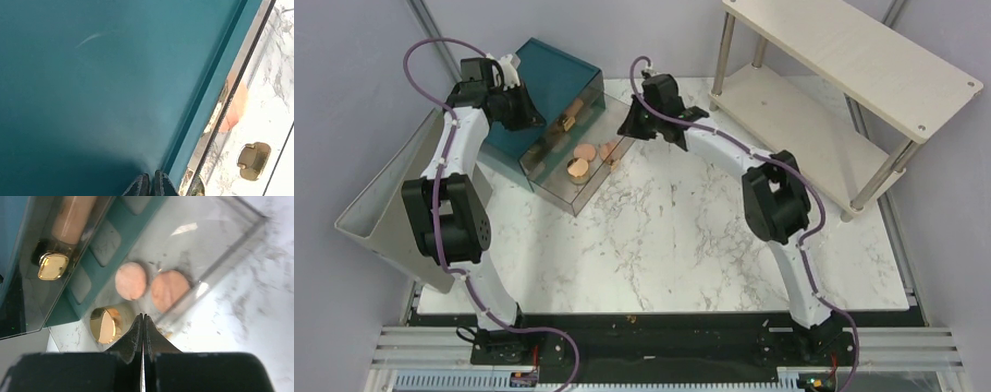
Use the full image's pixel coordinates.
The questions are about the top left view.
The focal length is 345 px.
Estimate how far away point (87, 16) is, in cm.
12.9
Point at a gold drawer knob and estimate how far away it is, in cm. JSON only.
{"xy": [253, 158], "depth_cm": 32.0}
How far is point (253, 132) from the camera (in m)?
0.37
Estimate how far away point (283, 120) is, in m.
0.39
